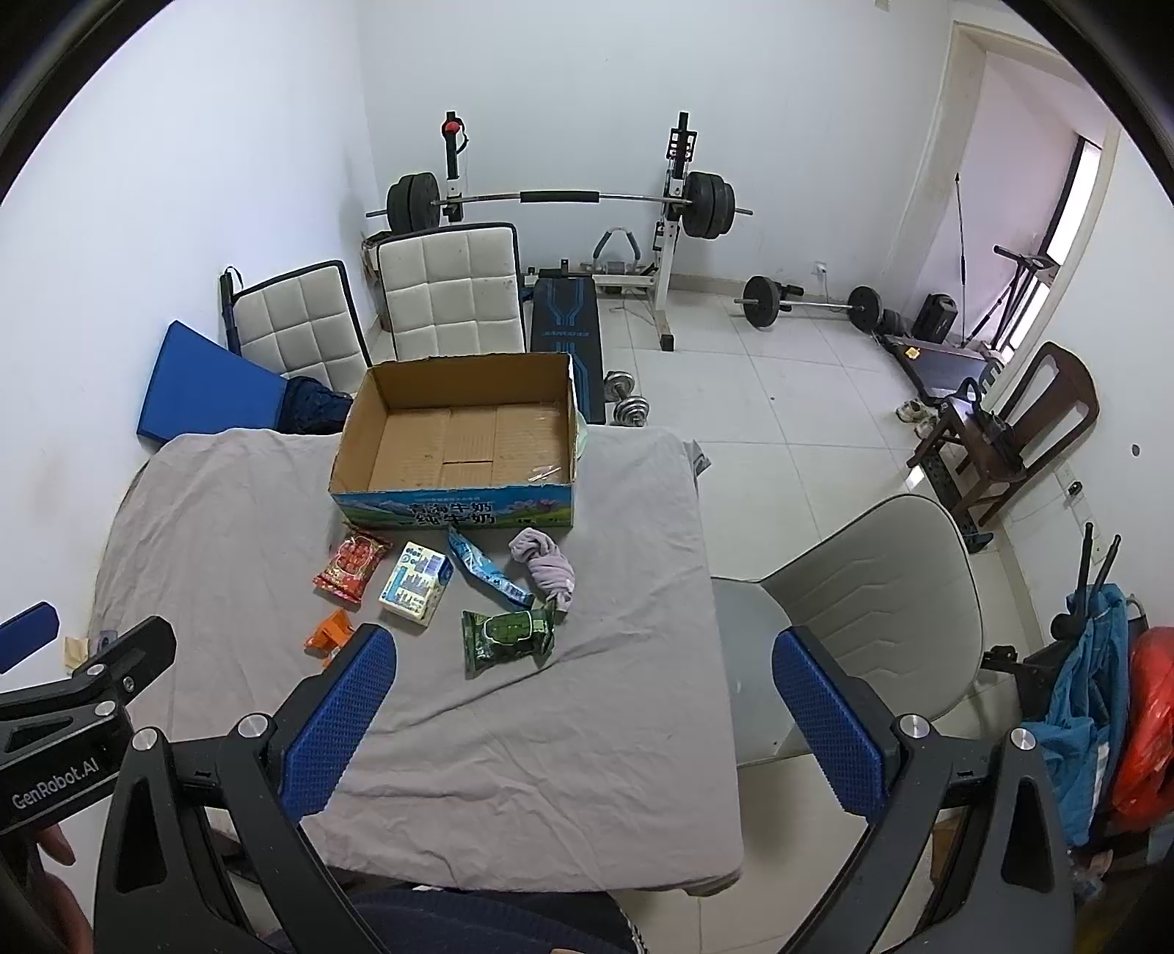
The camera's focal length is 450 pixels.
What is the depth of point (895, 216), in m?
1.579
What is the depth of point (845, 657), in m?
0.576
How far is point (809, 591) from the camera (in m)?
0.680
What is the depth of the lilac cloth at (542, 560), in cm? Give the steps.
Real size ≈ 8.6 cm
Edges: (519, 533), (571, 594)
Size in pixels = √((571 − 519)² + (594 − 533)²) = 80 px
Depth = focal length × real size / size in pixels = 450 × 8.6 / 80 = 48.4 cm
